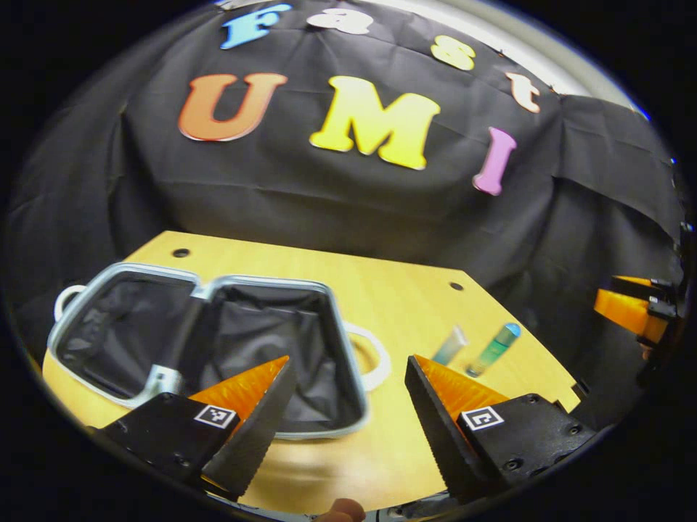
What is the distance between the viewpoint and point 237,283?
37.2 cm

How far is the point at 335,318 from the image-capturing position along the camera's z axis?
33.4 centimetres

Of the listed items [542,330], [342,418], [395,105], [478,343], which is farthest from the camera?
[542,330]

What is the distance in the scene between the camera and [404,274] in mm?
696

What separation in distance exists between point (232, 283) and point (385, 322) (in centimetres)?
30.7

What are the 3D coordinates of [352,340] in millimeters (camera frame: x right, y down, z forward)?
(6, 159, 387)

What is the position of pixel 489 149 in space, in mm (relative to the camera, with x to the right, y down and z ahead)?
(483, -444, 609)

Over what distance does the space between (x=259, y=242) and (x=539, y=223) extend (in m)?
1.02

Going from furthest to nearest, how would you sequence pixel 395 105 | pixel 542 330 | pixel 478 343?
1. pixel 542 330
2. pixel 395 105
3. pixel 478 343

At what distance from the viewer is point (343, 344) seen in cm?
28.8

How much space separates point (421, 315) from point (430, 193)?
42.8cm

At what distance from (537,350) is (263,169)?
0.97 meters

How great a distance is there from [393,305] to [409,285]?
13.7 centimetres

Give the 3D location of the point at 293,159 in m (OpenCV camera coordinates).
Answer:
(-0.153, -0.318, 0.576)

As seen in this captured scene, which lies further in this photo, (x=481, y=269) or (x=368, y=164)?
(x=481, y=269)

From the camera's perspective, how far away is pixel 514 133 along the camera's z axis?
58.1 cm

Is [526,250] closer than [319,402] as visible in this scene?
No

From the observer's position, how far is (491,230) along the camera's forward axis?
0.74 meters

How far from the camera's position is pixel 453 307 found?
0.57 metres

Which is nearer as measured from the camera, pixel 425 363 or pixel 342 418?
pixel 425 363

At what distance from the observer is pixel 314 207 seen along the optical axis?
0.65 metres

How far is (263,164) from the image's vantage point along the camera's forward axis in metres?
0.57

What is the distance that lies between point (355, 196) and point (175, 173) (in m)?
0.58
